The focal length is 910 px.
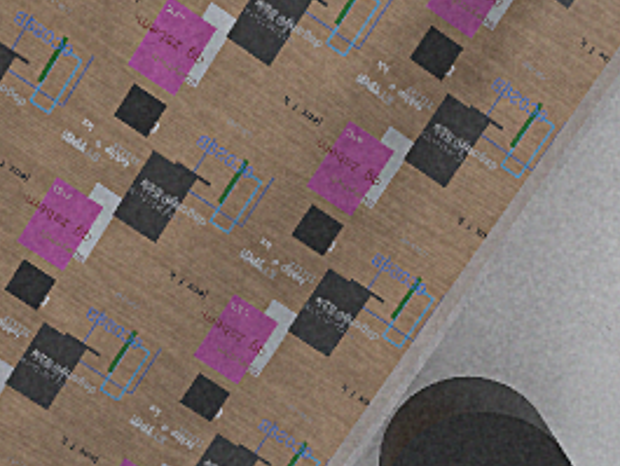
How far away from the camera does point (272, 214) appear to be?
3.964ft

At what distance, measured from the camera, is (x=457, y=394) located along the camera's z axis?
0.236 meters

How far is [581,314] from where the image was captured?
25.0 centimetres

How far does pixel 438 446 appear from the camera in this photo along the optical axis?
0.721 ft

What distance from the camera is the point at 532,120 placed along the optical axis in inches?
46.24

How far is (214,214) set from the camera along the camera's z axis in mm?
1214
